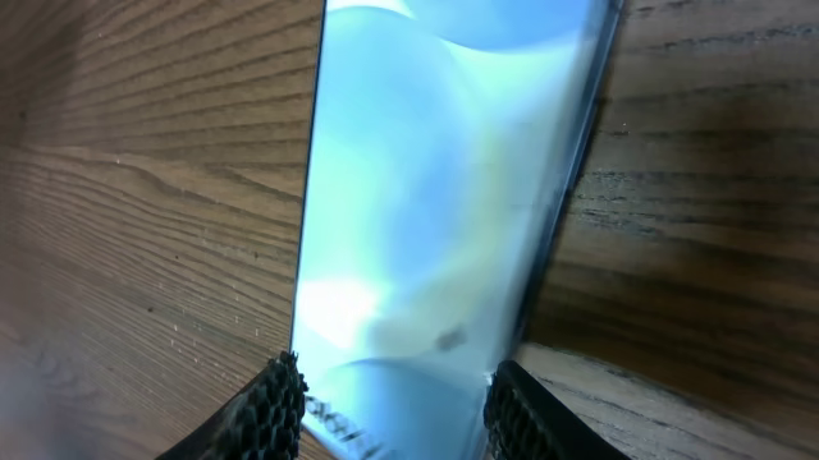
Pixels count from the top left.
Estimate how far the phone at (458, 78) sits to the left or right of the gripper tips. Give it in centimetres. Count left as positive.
-1.3
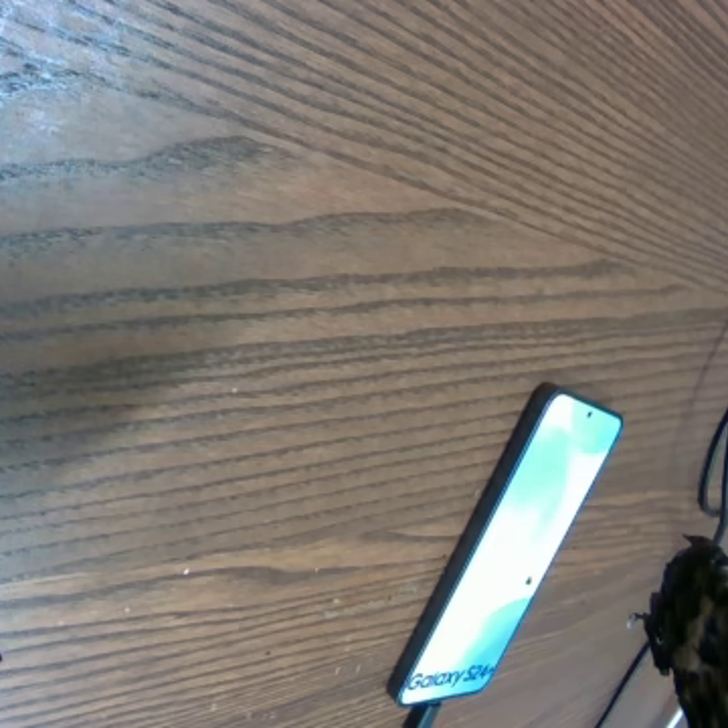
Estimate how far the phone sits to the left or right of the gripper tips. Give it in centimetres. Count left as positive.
-11.3
